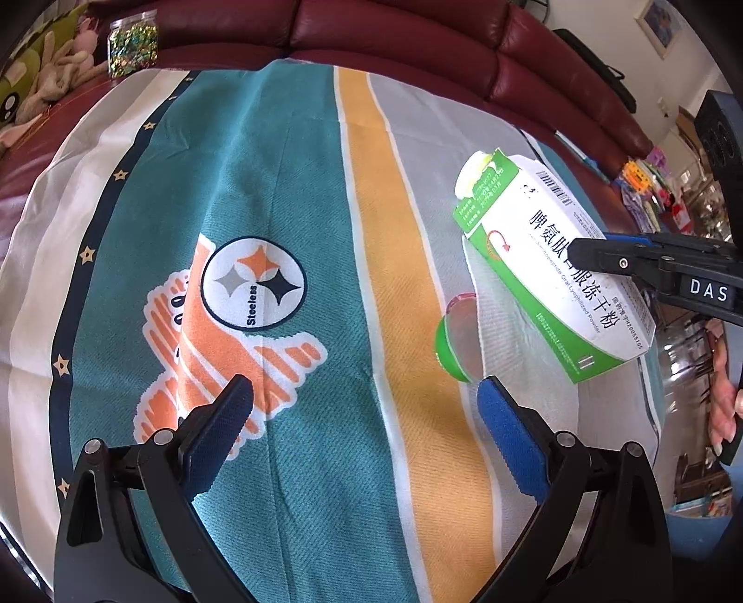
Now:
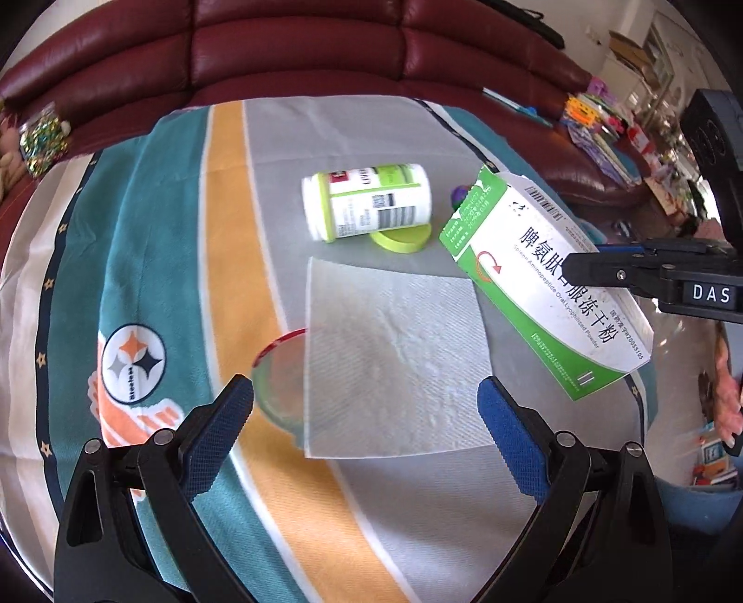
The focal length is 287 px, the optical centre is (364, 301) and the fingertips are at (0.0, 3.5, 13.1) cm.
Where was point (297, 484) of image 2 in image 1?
[450, 447]
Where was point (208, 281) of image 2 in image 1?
[361, 222]
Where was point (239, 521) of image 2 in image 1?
[369, 489]
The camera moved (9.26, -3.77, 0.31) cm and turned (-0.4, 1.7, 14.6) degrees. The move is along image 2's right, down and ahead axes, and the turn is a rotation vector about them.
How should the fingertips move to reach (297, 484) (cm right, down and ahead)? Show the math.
In image 1: (450, 447)
Lens distortion: too large to triangulate
Depth ≈ 13.1 cm
Right of the camera ≈ -3.7 cm
Down from the camera ≈ 10.1 cm
From the fingertips = (right, down, depth) - fingertips = (-3.7, 10.1, 13.1) - (0.0, 3.5, 13.1) = (-3.7, 6.6, 0.0) cm
Between the fingers? no
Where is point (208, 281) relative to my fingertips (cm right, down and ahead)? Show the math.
In image 1: (361, 222)
Lens distortion: too large to triangulate
Depth ≈ 18.7 cm
Right of the camera ≈ -11.4 cm
Down from the camera ≈ -1.5 cm
From the fingertips = (right, down, depth) - fingertips = (-11.4, -1.5, 18.7) - (0.0, 3.5, 13.1) = (-11.4, -5.0, 5.6) cm
Between the fingers? no
